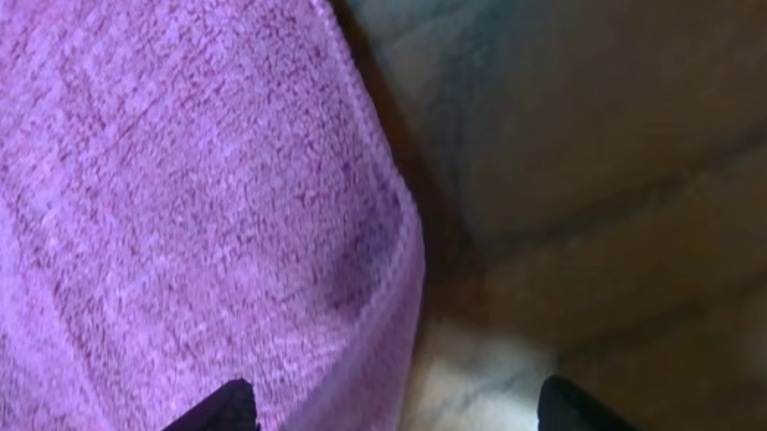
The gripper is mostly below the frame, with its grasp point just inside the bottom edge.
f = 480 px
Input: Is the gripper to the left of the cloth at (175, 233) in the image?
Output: No
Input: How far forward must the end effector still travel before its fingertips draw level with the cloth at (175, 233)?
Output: About 4.6 cm
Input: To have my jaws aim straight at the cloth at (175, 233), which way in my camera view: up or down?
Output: Up
